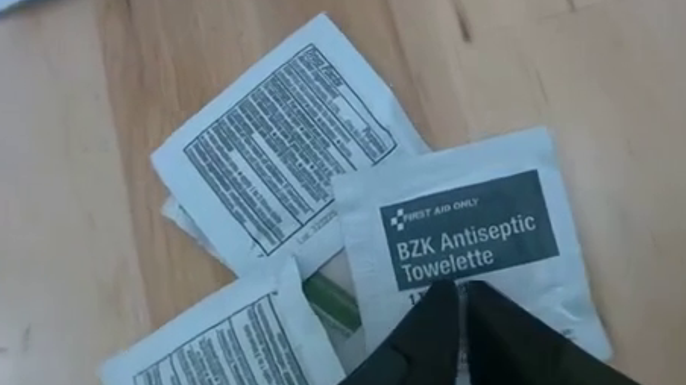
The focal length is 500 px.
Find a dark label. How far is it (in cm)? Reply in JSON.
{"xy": [472, 229], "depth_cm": 11.1}
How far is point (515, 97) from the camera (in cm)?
11.4
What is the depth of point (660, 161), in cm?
10.9
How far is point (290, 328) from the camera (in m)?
0.113
